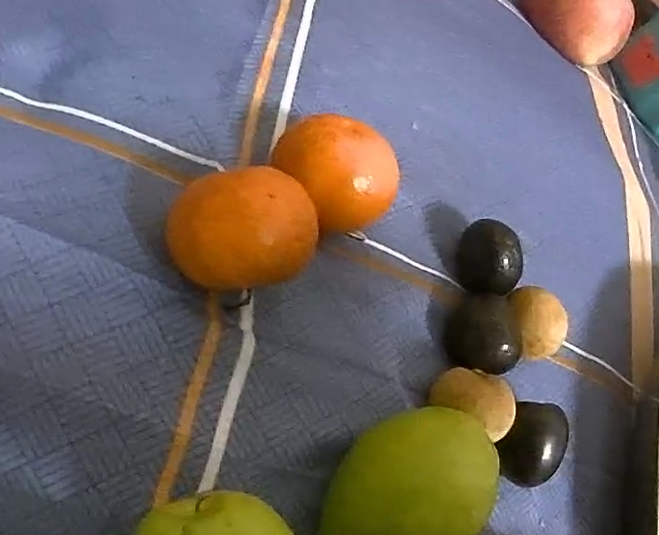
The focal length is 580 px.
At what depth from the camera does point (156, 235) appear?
0.477 feet

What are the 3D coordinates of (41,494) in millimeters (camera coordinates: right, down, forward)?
(-62, 48, 106)

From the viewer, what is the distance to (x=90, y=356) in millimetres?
125

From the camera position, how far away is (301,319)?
158mm

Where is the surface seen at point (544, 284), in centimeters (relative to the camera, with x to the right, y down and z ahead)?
(8.9, 0.3, 22.5)

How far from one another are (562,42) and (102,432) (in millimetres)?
348

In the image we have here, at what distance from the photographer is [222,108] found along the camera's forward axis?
17.5 centimetres

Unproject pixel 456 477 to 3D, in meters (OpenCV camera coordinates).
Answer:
(0.031, 0.048, 0.127)

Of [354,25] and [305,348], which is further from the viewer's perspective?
[354,25]

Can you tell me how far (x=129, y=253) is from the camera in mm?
140

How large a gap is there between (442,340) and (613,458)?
0.107 meters

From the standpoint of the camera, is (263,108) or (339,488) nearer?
(339,488)

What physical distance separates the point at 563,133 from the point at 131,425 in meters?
0.262

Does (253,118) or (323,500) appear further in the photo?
(253,118)

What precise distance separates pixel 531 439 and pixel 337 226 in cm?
8.8

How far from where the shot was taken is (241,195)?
0.128m

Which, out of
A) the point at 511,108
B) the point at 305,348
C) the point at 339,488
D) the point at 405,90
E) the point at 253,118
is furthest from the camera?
the point at 511,108

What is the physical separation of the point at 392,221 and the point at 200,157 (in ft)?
0.218

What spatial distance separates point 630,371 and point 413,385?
0.462 feet

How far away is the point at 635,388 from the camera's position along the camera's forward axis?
243 mm

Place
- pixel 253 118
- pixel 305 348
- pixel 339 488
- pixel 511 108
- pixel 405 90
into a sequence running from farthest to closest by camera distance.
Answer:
1. pixel 511 108
2. pixel 405 90
3. pixel 253 118
4. pixel 305 348
5. pixel 339 488

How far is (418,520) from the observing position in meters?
0.120

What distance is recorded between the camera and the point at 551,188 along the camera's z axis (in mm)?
255
